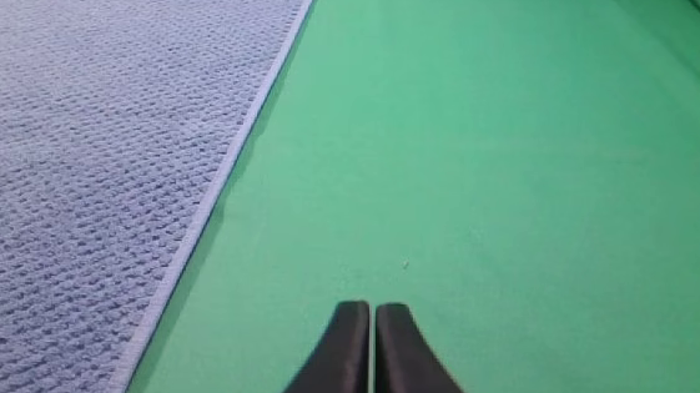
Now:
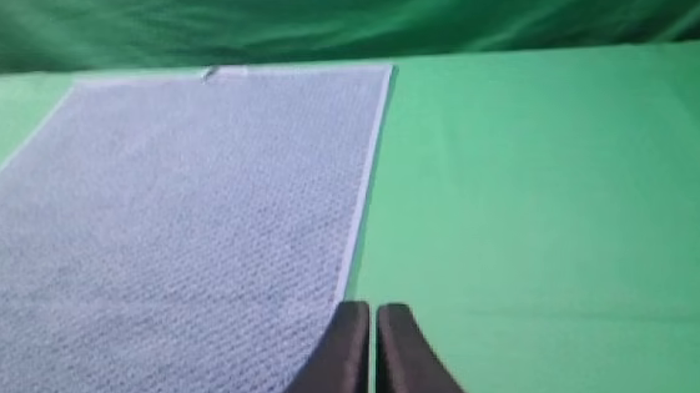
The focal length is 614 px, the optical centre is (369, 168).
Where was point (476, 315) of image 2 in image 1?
[393, 145]
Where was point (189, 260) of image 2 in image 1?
[83, 80]
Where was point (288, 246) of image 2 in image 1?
[199, 78]
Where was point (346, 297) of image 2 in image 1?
[257, 122]
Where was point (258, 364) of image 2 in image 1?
[148, 166]
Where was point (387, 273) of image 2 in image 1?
[304, 108]
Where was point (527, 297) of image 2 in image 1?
[448, 134]
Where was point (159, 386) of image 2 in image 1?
[27, 178]
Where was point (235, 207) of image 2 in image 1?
[144, 44]
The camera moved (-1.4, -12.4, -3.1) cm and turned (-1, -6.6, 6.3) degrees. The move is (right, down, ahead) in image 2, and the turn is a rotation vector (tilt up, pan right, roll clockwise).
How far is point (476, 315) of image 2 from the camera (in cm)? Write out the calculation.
Match in image 1: (393, 145)
Lens distortion: small
Corrected for the turn = (393, 145) rotated by (1, 6.6, -6.3) degrees = (461, 128)
Parallax in y = 128 - 315 = -187 px
Pixels from centre = 128 - 168 = -40 px
Depth = (focal length * move down - pixels from centre * move ahead) / parallax = (614 * (-12.4) - (-40) * (-3.1)) / (-187) = (-7613.6 - 124) / (-187) = -7737.6 / (-187) = 41.4 cm
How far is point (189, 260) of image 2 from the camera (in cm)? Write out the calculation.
Match in image 1: (83, 80)
Lens distortion: small
Corrected for the turn = (83, 80) rotated by (1, 6.6, -6.3) degrees = (156, 100)
Parallax in y = 100 - 260 = -160 px
Pixels from centre = 100 - 168 = -68 px
Depth = (focal length * move down - pixels from centre * move ahead) / parallax = (614 * (-12.4) - (-68) * (-3.1)) / (-160) = (-7613.6 - 210.8) / (-160) = -7824.4 / (-160) = 48.9 cm
